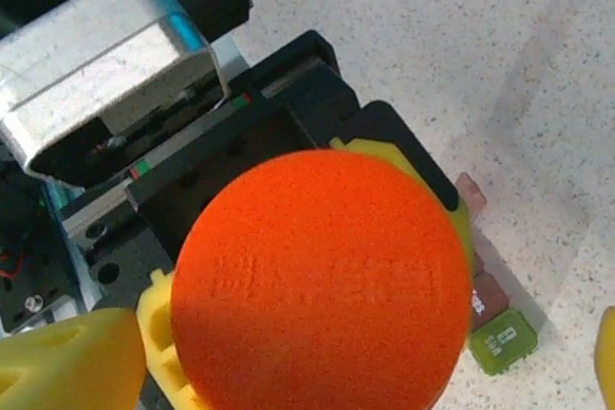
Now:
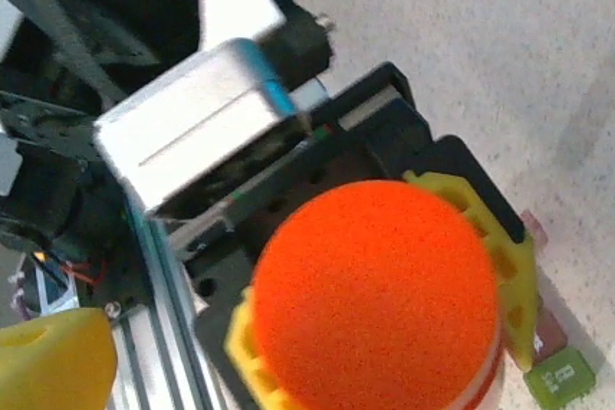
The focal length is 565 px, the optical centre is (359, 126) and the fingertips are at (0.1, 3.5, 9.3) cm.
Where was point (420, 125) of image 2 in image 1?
[346, 92]
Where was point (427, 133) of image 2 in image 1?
[354, 99]
